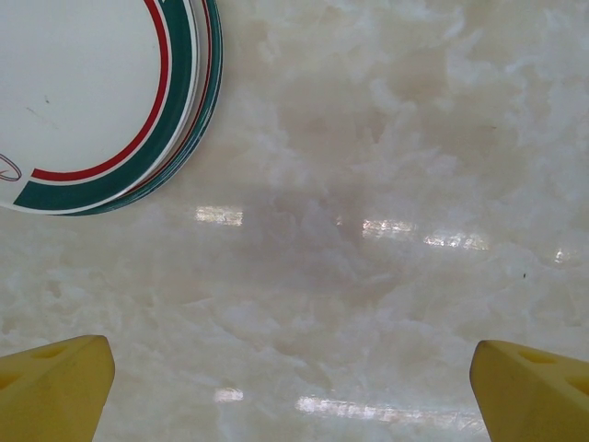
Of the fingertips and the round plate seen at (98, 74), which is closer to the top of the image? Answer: The round plate seen at (98, 74) is closer to the top edge than the fingertips.
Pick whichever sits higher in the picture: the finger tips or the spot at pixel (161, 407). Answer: The finger tips are higher in the picture.
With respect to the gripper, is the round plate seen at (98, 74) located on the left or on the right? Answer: Left, that's it.
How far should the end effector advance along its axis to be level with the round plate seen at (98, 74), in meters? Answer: Something like 0.170 m.
